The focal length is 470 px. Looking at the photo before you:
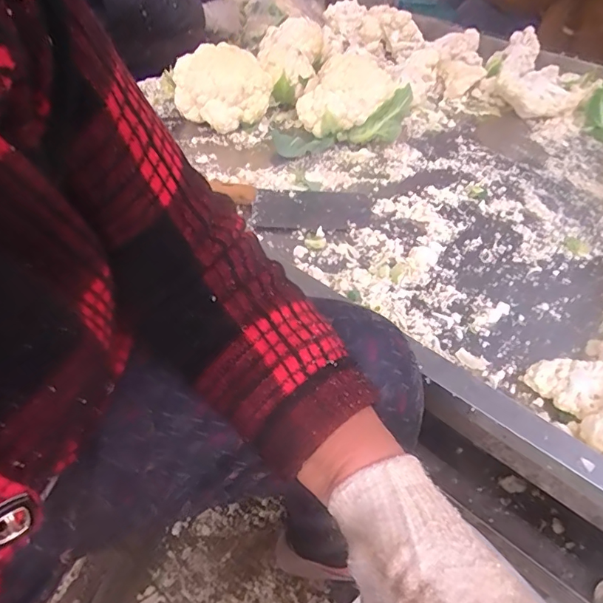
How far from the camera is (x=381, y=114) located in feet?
2.724

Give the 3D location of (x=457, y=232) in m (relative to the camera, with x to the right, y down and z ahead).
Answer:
(0.232, -0.102, 0.702)

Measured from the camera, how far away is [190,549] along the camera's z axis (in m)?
0.737

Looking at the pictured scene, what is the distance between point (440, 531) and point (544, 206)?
66.4 centimetres

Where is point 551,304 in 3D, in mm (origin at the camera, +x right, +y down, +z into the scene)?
(322, 3, 610)

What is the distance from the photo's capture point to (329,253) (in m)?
0.658

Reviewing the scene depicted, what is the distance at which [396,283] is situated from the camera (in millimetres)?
616

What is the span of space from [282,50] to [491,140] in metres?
0.458

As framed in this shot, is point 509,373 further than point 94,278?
Yes

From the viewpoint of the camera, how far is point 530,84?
1.002 m

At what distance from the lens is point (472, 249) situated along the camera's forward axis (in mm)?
682

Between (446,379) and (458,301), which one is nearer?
(446,379)

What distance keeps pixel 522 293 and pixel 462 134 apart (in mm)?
445

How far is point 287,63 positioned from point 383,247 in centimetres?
49.3

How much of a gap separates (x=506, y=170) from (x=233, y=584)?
0.811 m

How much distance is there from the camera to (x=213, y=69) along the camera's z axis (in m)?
0.841

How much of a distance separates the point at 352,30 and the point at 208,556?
3.827 feet

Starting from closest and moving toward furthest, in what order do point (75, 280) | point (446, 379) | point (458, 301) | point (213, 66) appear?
point (75, 280)
point (446, 379)
point (458, 301)
point (213, 66)

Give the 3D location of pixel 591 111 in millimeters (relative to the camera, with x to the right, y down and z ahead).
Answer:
(601, -393, 983)

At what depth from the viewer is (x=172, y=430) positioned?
387 mm

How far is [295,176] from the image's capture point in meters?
0.777

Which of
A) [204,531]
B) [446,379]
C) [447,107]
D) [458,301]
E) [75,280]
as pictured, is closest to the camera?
[75,280]

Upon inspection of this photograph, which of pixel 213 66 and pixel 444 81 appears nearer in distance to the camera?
pixel 213 66
